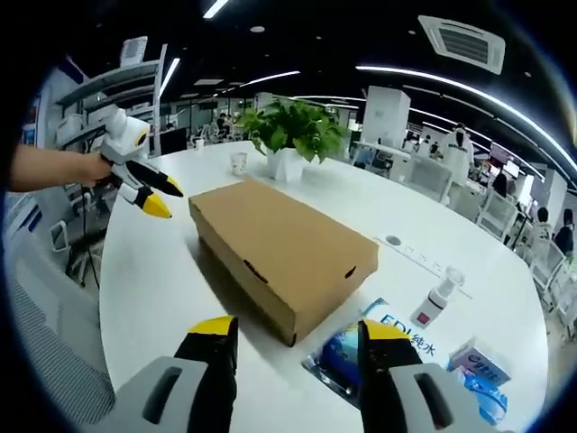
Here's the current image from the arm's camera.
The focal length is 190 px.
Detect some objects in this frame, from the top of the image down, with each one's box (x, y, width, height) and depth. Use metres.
green potted plant: [240, 100, 104, 81], 0.553 m
white paper cup: [231, 152, 17, 24], 0.690 m
white office chair: [403, 153, 49, 50], 1.422 m
brown cardboard box: [189, 180, 189, 165], 0.194 m
white spray bottle: [410, 266, 54, 62], 0.166 m
blue plastic packet: [302, 299, 146, 108], 0.165 m

